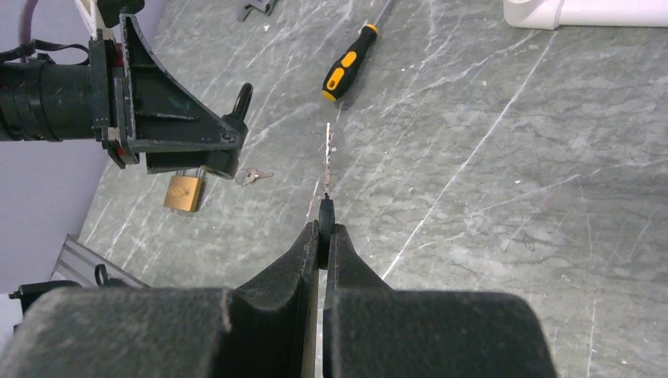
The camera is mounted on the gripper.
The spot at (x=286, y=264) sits 9.5 centimeters from the camera.
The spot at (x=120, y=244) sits 57.9 centimeters from the camera.
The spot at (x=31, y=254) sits 62.0 centimeters from the camera.
